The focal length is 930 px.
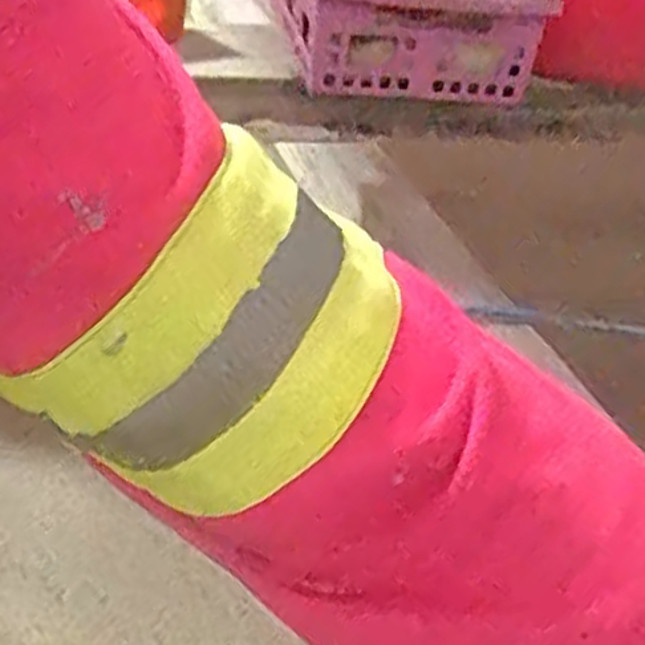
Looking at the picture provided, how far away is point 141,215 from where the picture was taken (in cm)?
16.8

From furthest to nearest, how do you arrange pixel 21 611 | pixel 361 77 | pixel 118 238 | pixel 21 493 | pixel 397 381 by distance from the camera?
pixel 361 77 > pixel 21 493 > pixel 21 611 > pixel 397 381 > pixel 118 238

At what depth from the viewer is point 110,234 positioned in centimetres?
16.5

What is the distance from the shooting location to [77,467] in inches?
21.53

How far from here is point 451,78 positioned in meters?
0.587

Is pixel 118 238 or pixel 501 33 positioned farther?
pixel 501 33

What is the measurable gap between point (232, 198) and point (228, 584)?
353mm

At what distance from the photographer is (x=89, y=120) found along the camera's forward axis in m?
0.167

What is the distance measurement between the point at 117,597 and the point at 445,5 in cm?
38.9

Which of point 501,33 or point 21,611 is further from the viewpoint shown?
point 501,33

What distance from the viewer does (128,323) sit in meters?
0.167

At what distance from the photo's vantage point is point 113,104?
17.1 cm

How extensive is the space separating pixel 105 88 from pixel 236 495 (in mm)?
85

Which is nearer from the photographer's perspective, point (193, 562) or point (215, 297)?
point (215, 297)

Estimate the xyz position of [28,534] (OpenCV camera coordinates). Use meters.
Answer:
(-0.159, 0.115, 0.502)

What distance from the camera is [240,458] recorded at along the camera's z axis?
0.188 meters

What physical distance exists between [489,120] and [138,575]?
372 millimetres

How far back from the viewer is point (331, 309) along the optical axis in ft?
0.605

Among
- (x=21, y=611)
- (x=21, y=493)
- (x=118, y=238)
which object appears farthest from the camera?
(x=21, y=493)

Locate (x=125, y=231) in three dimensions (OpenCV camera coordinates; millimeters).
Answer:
(-36, -16, 166)

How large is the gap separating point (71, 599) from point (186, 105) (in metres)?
0.364

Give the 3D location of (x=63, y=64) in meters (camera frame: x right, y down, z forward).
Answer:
(-0.047, -0.047, 0.168)

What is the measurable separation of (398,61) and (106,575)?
34.9 centimetres
